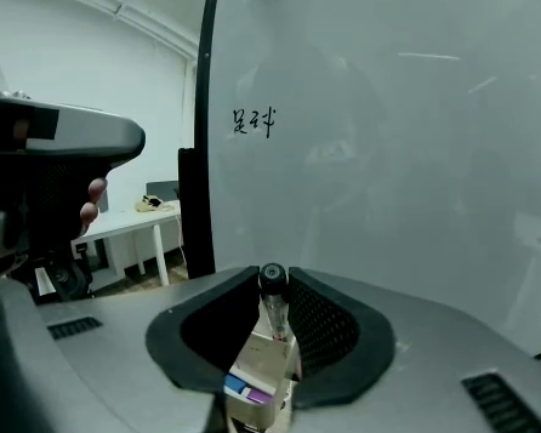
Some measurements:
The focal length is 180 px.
Q: If you measured from the camera, how much farther would the spot at pixel (172,227) be than the spot at pixel (340,69)?
A: 196.8 centimeters.
Q: The spot at pixel (223,177) is how far from the camera?
A: 19.1 centimeters.
Q: Which lies at a shorter distance from the camera: the spot at pixel (146,80) or the spot at pixel (363,53)?
A: The spot at pixel (363,53).
Q: How far is the spot at pixel (360,192) from me, looking through this camera?
A: 14.5 centimeters.
Q: The spot at pixel (347,256) is how far from the camera?
A: 16.4 centimeters.
